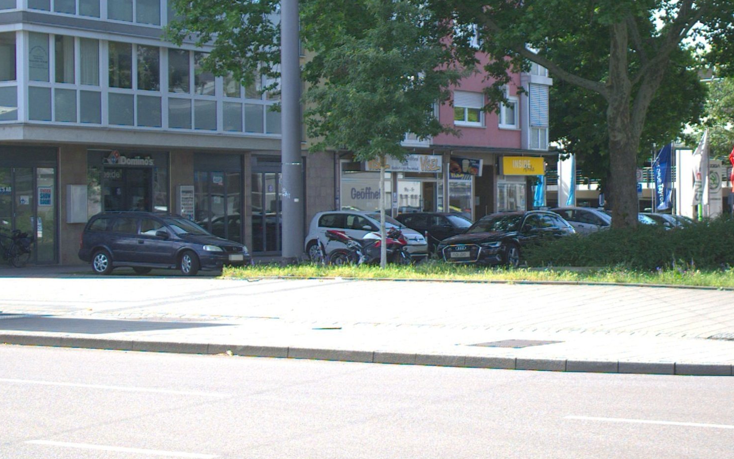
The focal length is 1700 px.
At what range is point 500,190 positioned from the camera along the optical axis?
6496 cm

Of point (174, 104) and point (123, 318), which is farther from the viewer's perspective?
point (174, 104)

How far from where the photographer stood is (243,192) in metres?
51.9

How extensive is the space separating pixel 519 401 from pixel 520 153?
5229cm

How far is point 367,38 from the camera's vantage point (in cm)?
3700

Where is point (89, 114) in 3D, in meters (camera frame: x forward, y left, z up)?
(43.46, 7.11, 2.93)

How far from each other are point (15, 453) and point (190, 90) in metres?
38.6

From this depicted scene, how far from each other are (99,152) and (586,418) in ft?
115

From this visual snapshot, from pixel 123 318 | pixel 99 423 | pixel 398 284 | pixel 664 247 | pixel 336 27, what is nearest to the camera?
pixel 99 423

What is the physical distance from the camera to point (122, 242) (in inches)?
1610

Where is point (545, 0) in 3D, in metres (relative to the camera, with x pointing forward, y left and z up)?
(40.87, -4.30, 5.47)

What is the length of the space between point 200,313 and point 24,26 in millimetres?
19419

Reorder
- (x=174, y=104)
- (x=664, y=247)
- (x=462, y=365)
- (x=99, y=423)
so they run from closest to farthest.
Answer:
(x=99, y=423) → (x=462, y=365) → (x=664, y=247) → (x=174, y=104)

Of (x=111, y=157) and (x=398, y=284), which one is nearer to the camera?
(x=398, y=284)

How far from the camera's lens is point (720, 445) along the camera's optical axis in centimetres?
1041

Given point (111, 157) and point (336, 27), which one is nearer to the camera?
point (336, 27)

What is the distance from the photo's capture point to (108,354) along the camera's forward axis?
717 inches

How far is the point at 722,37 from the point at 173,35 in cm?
1546

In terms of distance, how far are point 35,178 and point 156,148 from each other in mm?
3832

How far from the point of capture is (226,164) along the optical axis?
165 ft

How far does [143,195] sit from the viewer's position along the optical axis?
48.8 meters

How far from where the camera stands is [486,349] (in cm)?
1738

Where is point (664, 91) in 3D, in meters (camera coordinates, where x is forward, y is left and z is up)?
(42.06, -7.37, 3.39)
